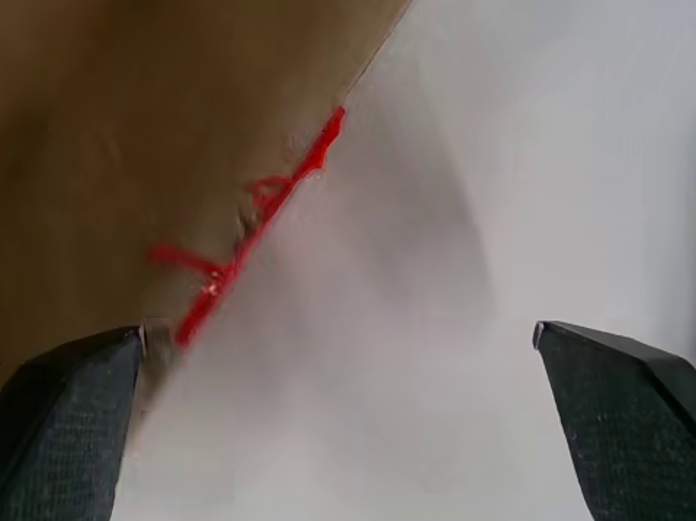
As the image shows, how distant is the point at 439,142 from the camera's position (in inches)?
4.86

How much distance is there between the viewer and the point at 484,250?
0.125m

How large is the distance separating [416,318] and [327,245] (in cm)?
2.5

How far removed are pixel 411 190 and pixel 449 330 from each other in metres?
0.031

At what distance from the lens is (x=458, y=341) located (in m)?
0.123

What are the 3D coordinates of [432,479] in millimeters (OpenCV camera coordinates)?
(17, 46, 118)

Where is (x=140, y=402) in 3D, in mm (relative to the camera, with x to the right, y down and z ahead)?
(-38, 26, 102)

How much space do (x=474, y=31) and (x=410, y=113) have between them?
0.022 meters

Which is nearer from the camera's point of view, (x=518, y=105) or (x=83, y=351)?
(x=83, y=351)

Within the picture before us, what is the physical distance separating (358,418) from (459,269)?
0.126 ft

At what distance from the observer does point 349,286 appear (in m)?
0.121

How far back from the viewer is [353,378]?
12.1cm

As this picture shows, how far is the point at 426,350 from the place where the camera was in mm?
123

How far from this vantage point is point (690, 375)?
0.075 meters

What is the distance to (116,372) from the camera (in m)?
0.084

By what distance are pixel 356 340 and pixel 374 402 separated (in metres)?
0.014

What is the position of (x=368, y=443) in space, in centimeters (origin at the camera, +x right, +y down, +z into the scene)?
(0.4, 3.9, 12.0)

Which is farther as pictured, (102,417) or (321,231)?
(321,231)

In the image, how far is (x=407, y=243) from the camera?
12.3cm
